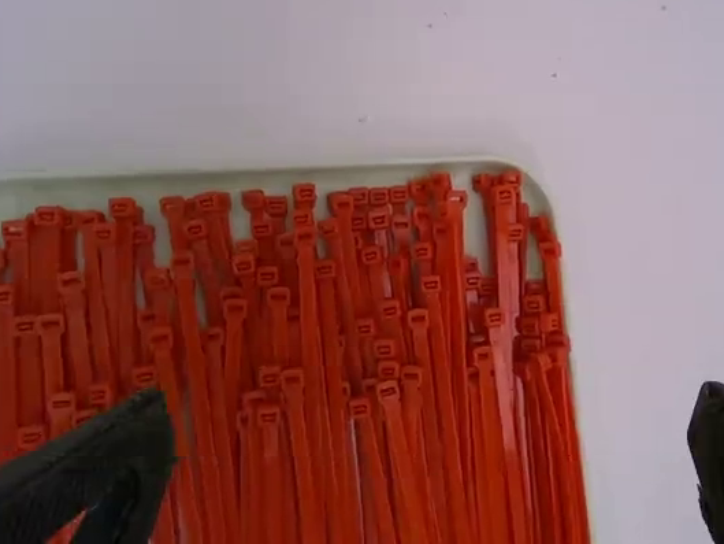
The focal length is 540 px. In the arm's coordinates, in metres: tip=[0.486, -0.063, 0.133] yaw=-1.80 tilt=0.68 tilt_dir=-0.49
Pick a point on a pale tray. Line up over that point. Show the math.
Pale tray: pixel (145, 184)
Going straight down, the gripper lands at: (365, 361)
Gap right in the image ≈ -0.096 m
Gap up in the image ≈ 0.075 m
Image right, in the arm's axes = (cos(yaw), sin(yaw)) = (cos(-1.80), sin(-1.80)) = (-0.227, -0.974)
Image up, in the arm's axes = (-sin(yaw), cos(yaw)) = (0.974, -0.227)
Move = gap right * image right + gap up * image up = -0.096 * (-0.227, -0.974) + 0.075 * (0.974, -0.227) = (0.095, 0.076) m
Target = tip + move = (0.486, -0.063) + (0.095, 0.076) = (0.581, 0.013) m
Length of the move = sqrt(0.095^2 + 0.076^2) = 0.122 m
Lined up before the move (within 0.02 m)? 0.122 >= 0.02, so no
